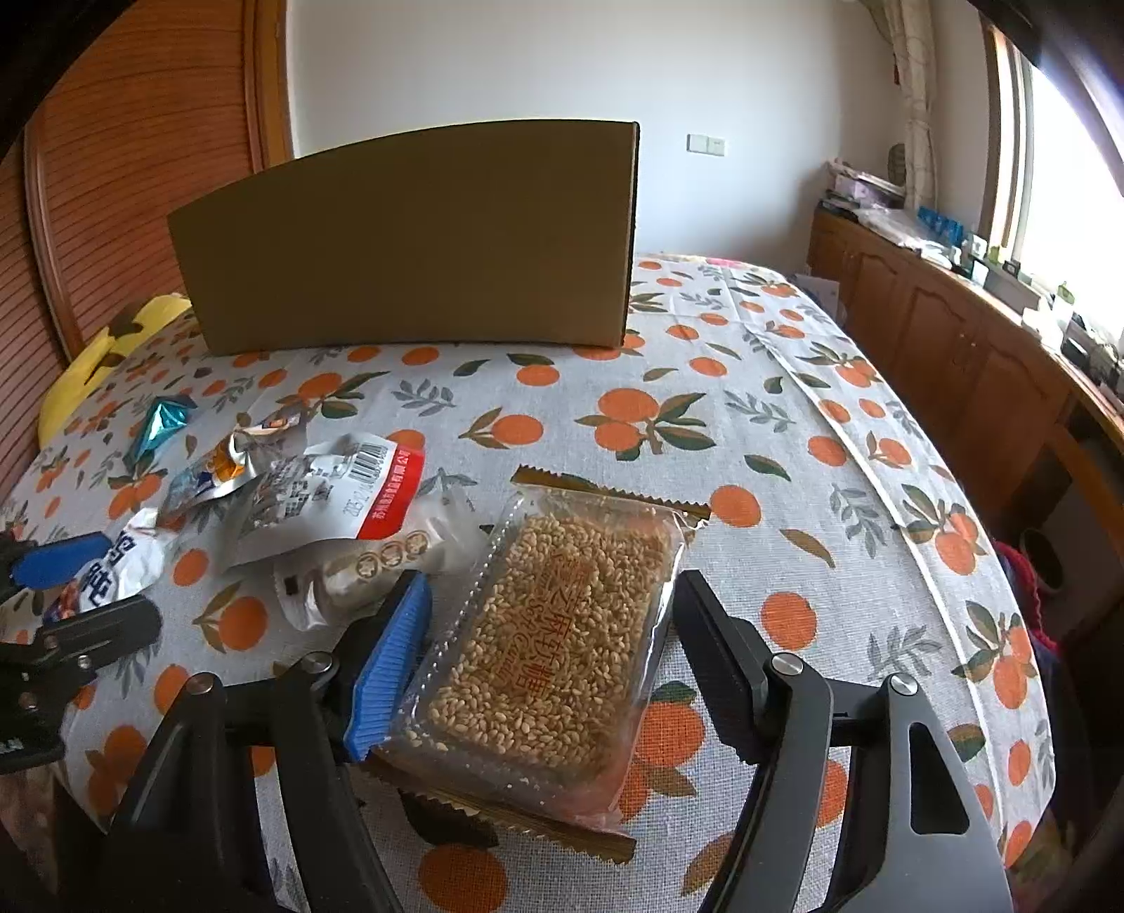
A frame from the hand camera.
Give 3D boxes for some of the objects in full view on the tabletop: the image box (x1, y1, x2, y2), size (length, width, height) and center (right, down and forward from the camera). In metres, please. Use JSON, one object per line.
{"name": "clear plastic snack packet", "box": [232, 432, 424, 565], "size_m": [0.062, 0.051, 0.025], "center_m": [-0.078, 0.015, 0.130]}

